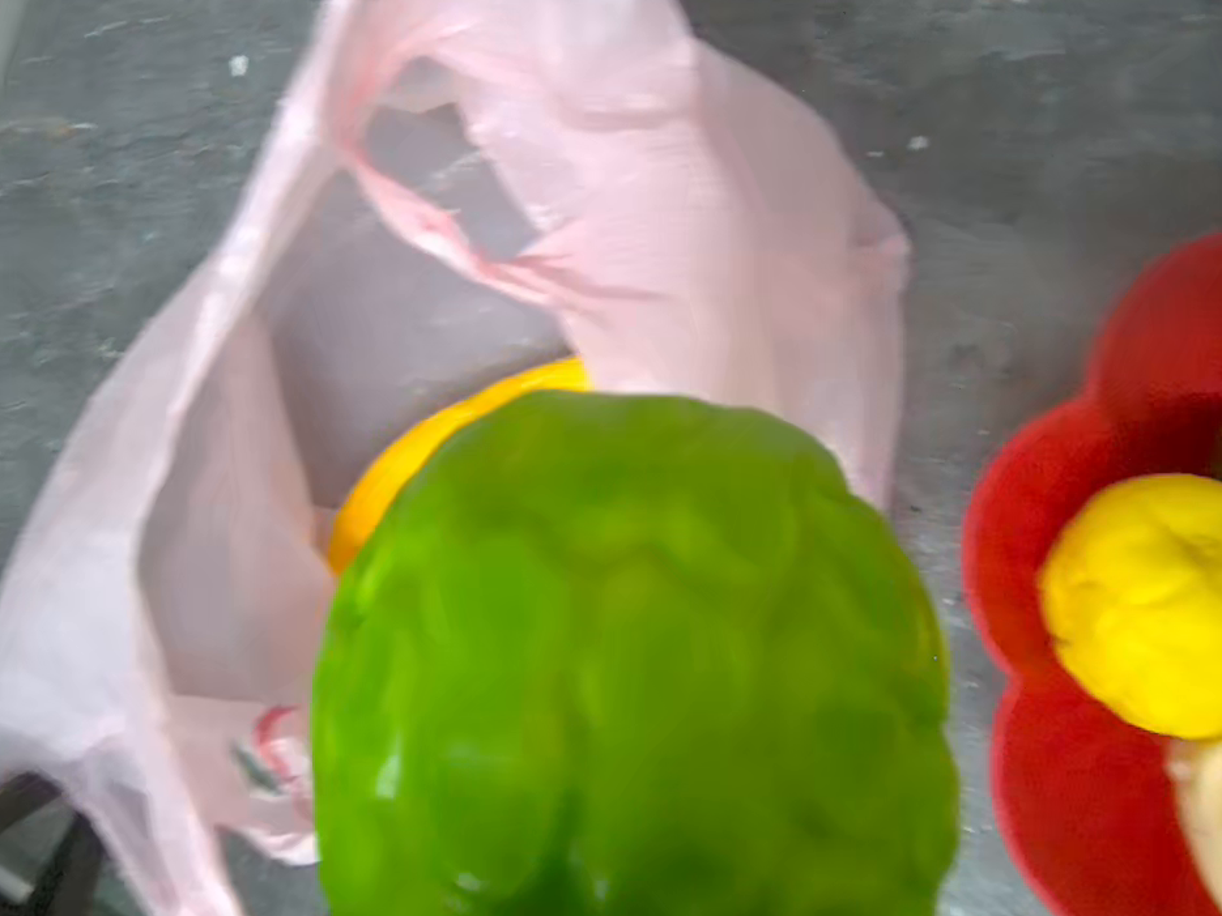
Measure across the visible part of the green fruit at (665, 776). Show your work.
Actual size ~ 5.7 cm
Endpoints: (313, 776), (957, 776)
Size in pixels = 957 - 313 = 644 px
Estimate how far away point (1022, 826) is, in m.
0.273
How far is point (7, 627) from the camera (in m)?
0.284
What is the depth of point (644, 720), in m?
0.067
